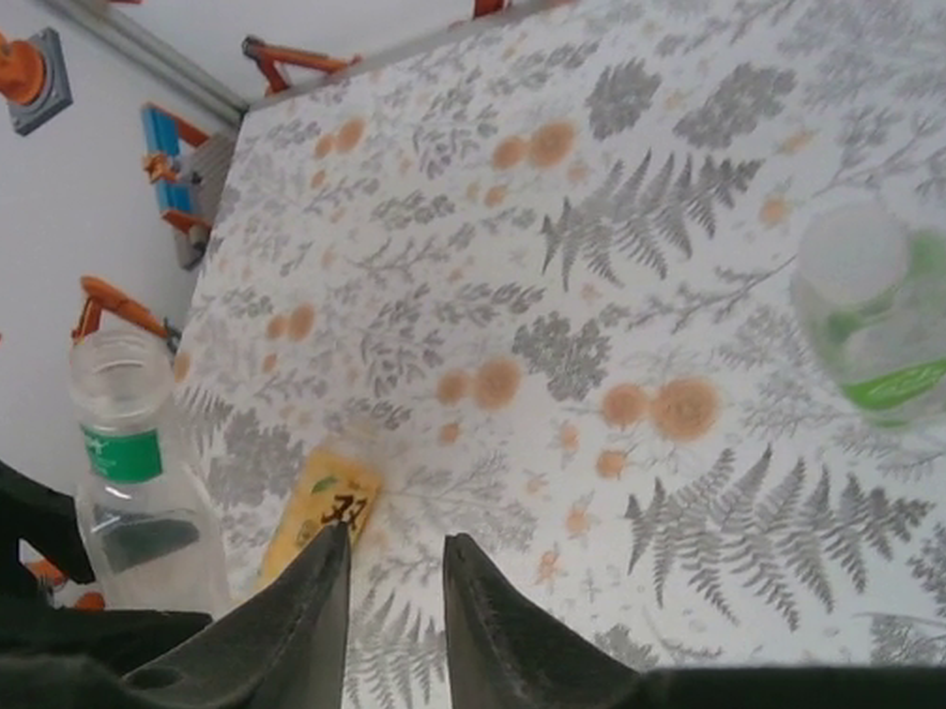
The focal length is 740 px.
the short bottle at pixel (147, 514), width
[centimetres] 5.6
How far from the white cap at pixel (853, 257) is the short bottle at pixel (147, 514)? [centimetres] 30.3
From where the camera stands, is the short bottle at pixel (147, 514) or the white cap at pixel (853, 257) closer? white cap
